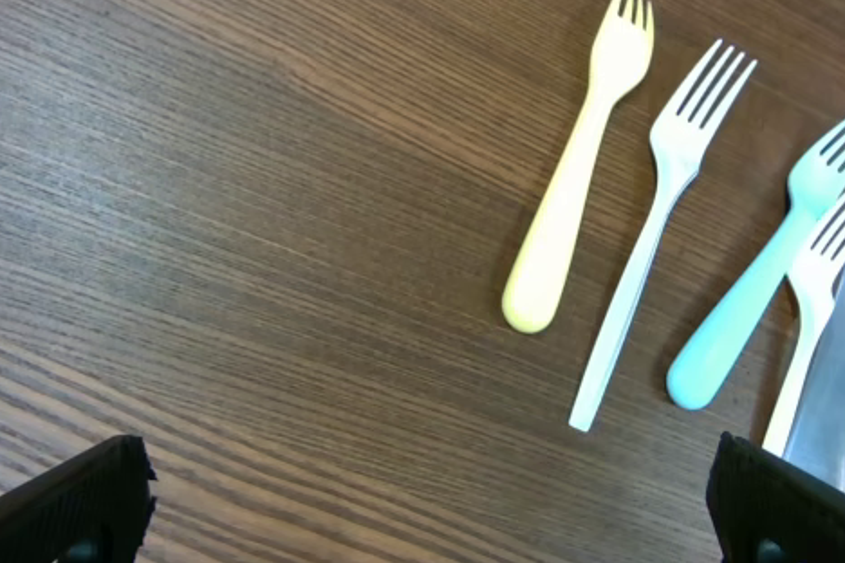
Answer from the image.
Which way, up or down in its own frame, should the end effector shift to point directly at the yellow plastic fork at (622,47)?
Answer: up
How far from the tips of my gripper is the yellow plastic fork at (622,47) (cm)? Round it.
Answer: 21 cm
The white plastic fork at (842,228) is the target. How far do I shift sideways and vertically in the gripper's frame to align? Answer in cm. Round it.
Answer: 19 cm right, then 3 cm down
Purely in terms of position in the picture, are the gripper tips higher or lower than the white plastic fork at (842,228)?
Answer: lower
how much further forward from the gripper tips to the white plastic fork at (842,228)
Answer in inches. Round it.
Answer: 7 in
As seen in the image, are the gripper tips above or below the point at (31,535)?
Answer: above
